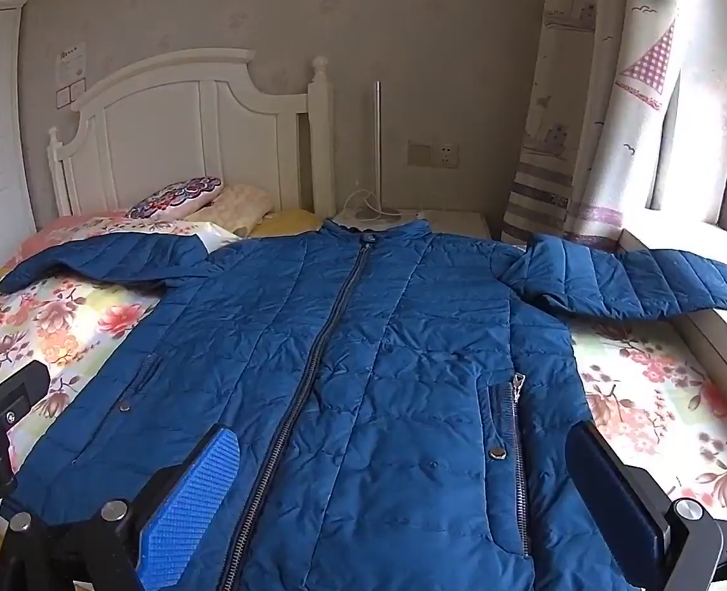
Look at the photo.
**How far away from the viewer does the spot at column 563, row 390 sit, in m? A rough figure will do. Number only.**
0.31

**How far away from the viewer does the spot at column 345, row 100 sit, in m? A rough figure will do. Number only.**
1.22

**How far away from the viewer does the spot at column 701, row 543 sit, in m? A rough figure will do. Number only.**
0.04

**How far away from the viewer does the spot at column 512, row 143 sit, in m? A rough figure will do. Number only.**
1.19

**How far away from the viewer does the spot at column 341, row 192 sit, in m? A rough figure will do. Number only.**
1.37

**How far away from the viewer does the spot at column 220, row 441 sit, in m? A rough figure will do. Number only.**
0.10

